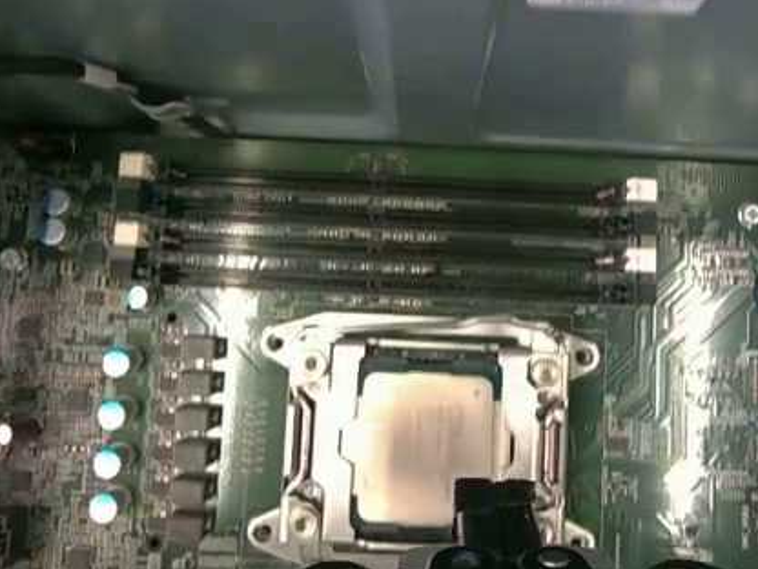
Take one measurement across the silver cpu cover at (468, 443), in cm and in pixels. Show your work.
Actual size ≈ 8.3 cm
Opposite edges: (286, 437), (568, 447)
Size in the image = √((568 - 286)² + (447 - 437)²) = 282 px
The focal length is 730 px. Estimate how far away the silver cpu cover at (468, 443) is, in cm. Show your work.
Distance = focal length × actual size / size in the image = 730 × 8.3 / 282 = 21.5 cm
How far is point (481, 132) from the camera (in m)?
0.218
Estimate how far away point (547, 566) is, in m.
0.113
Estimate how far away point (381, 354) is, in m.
0.216
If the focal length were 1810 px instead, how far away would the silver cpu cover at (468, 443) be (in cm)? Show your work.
Distance = focal length × actual size / size in the image = 1810 × 8.3 / 282 = 53.3 cm
